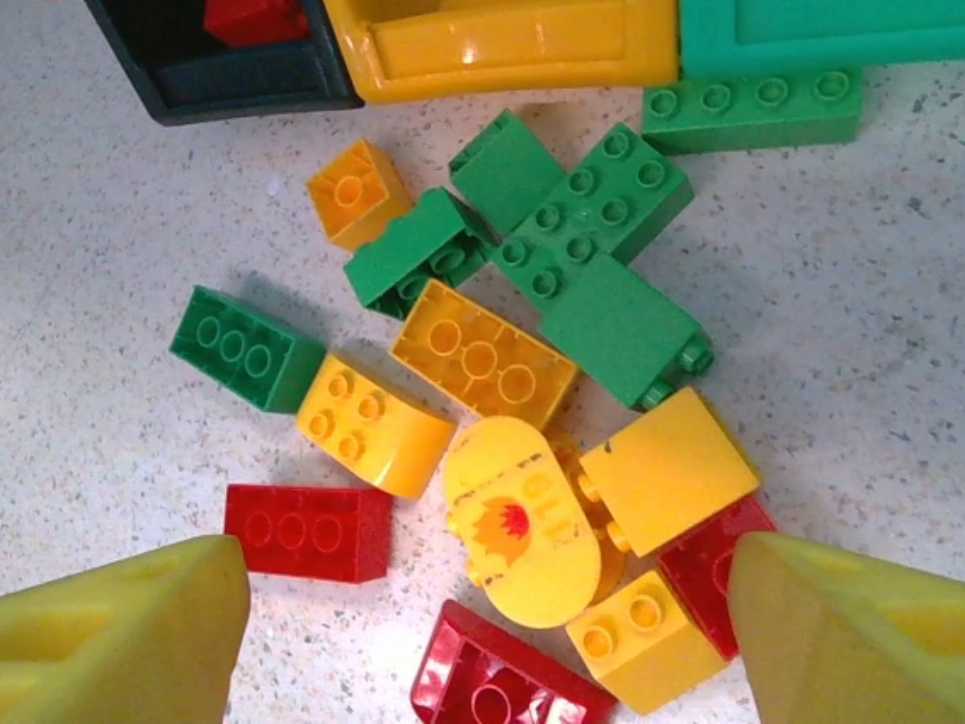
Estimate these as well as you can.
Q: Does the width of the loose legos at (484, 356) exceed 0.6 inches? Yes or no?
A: Yes.
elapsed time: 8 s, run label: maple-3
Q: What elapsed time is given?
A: 8 s
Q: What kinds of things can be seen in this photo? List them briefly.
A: Toy bricks, bins, gripper fingers, speckled surface
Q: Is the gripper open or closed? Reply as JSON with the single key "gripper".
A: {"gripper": "open"}
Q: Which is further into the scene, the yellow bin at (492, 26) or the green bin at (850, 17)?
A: The yellow bin.
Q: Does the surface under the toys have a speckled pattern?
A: Yes, the surface is pale with small specks.
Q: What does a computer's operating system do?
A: It manages the computer's hardware and lets other programs run.
